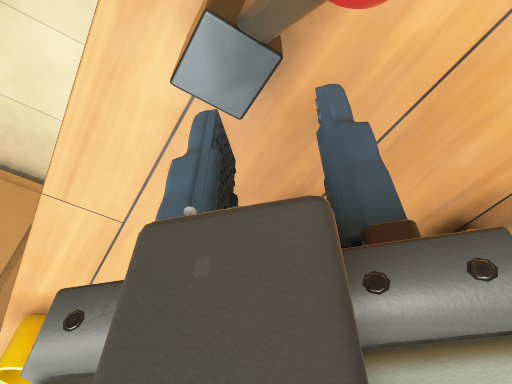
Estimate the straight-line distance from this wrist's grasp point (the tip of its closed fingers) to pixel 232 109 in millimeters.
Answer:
38

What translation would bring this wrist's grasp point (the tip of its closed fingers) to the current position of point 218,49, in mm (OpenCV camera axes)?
(-23, -36, 9)

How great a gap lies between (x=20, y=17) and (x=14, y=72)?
0.182 meters

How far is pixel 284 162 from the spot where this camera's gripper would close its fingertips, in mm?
130

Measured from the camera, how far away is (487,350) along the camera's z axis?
2.16 inches

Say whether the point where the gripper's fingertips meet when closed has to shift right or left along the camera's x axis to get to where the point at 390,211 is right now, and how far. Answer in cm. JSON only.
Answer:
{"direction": "right", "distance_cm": 2.6}

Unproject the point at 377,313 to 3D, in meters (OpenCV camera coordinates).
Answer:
(0.021, 0.021, 0.063)

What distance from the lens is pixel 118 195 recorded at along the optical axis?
1.016 feet

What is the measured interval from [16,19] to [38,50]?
3.56 inches

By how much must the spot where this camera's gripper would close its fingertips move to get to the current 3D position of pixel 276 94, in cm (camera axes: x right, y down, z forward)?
(0.7, -3.7, 9.0)

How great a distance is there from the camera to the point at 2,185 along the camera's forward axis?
1.286 metres

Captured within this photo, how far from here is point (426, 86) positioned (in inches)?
9.50

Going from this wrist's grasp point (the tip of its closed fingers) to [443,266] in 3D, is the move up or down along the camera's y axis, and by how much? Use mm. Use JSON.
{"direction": "down", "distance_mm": 41}

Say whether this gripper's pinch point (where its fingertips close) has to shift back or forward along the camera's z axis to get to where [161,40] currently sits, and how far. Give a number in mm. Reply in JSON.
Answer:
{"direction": "forward", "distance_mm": 66}

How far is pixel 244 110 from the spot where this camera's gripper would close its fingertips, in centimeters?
3.5

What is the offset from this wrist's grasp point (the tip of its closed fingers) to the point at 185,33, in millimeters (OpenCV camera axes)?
(-48, -66, 64)

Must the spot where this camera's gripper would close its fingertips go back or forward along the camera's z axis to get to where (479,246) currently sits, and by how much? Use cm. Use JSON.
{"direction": "back", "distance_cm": 8.8}

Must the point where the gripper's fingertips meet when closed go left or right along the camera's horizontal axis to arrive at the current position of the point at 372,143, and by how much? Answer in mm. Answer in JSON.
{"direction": "right", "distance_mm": 28}

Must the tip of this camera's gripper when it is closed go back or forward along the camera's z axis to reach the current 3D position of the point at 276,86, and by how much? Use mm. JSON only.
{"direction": "forward", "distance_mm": 86}

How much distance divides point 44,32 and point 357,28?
1.121 metres
